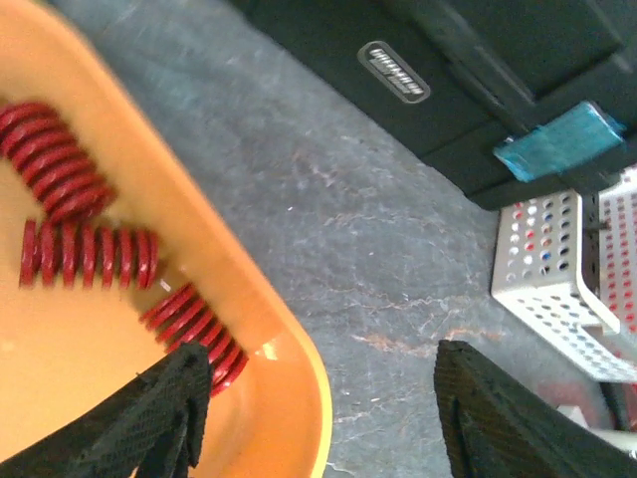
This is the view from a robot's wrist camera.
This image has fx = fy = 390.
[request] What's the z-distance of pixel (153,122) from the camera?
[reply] 23.4 cm.
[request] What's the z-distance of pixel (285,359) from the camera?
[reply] 18.7 cm.
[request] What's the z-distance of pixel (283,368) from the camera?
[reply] 19.0 cm.
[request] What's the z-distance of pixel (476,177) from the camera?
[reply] 36.6 cm.
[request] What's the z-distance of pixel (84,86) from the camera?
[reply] 16.7 cm.
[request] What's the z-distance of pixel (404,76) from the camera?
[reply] 29.4 cm.
